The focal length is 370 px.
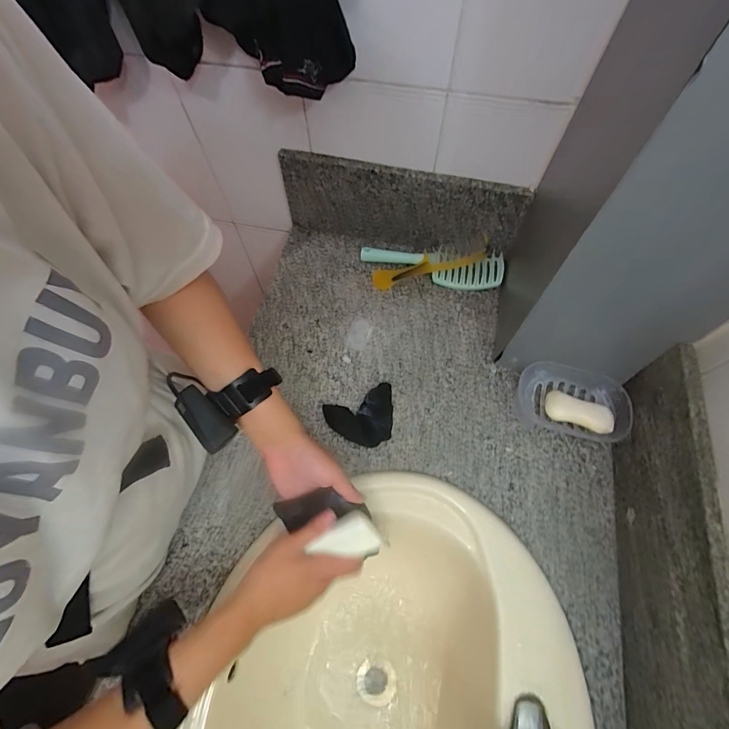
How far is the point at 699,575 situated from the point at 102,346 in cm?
56.1

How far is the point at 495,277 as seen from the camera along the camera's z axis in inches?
25.69

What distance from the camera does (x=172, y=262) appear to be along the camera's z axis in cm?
32.0

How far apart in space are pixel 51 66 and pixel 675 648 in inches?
26.42

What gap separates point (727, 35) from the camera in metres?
0.210

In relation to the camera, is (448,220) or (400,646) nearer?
(400,646)

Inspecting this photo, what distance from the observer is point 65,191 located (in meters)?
0.211

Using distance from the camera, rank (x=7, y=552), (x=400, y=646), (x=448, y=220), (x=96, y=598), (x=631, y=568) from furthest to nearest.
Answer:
(x=448, y=220) > (x=400, y=646) > (x=631, y=568) > (x=96, y=598) > (x=7, y=552)

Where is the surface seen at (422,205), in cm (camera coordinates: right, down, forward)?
(9.7, -26.8, 62.2)

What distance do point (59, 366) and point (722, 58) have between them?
432 millimetres

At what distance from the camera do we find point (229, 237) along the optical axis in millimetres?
809

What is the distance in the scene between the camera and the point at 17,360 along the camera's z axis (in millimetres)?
195

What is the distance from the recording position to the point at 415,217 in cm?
64.6

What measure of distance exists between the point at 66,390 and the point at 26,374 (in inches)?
1.01

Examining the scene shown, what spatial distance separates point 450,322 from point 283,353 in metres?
0.289

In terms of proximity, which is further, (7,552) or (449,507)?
(449,507)

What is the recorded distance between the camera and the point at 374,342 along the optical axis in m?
0.615

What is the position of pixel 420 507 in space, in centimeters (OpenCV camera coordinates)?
(7.5, 19.4, 50.1)

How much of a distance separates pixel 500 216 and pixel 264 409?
0.489 metres

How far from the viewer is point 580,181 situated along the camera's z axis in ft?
1.815

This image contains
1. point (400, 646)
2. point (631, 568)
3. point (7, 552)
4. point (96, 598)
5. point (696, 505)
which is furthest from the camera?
point (400, 646)

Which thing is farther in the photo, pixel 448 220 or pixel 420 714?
pixel 448 220

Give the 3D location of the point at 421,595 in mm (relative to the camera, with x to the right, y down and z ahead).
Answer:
(85, 347, 554)
